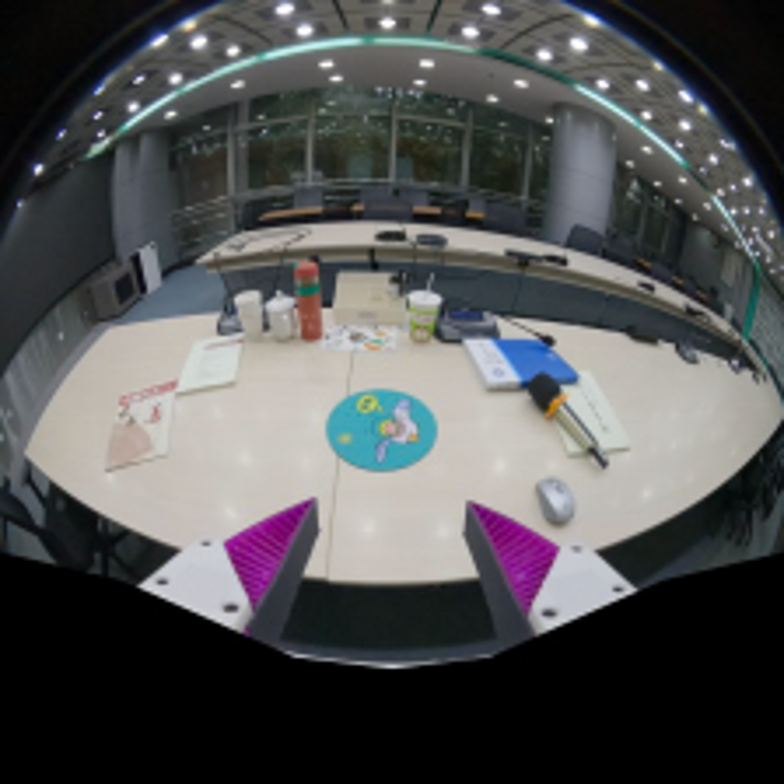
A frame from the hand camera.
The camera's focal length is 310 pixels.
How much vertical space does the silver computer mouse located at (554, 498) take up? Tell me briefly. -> It's 3.6 cm tall.
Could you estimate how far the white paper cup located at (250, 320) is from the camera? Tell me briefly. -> 80.8 cm from the camera.
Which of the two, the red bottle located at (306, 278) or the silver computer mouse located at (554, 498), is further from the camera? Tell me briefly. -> Probably the red bottle.
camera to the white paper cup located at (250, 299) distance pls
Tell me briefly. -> About 76.6 cm.
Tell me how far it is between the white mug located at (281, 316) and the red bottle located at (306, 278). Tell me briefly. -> About 13.0 cm, straight-line.
